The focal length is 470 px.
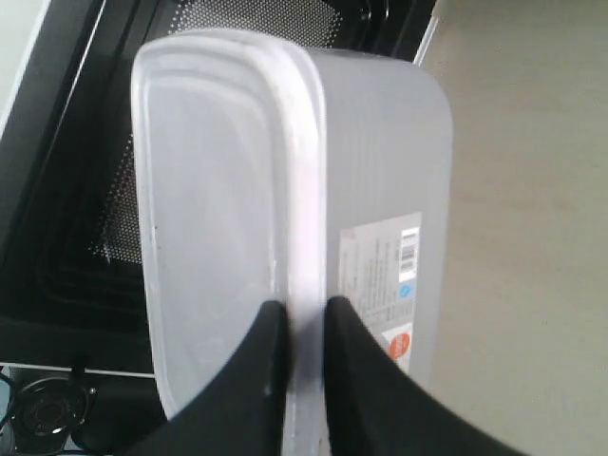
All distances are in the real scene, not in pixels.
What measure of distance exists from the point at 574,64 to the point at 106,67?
27.1 cm

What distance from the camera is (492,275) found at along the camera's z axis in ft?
0.896

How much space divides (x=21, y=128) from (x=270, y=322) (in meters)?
0.224

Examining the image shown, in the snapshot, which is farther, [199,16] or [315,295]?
[199,16]

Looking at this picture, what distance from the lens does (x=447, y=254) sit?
30.2cm

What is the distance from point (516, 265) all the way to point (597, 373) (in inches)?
2.61

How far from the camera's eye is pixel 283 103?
0.344 feet

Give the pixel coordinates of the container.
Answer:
(286, 190)

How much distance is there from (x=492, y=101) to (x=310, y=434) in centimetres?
26.5

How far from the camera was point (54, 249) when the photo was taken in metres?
0.289

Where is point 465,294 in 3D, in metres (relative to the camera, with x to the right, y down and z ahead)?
(0.098, 0.052, 0.283)

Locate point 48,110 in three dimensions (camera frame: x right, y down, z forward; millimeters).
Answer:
(-141, -54, 262)

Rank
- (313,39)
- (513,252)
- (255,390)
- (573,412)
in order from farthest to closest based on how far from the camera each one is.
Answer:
1. (313,39)
2. (513,252)
3. (573,412)
4. (255,390)

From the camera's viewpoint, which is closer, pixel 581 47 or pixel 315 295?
pixel 315 295

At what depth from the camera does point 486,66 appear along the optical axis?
0.325 meters

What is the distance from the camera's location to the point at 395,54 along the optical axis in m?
0.359

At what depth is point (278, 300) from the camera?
0.374 feet

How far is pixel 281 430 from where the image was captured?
0.329ft
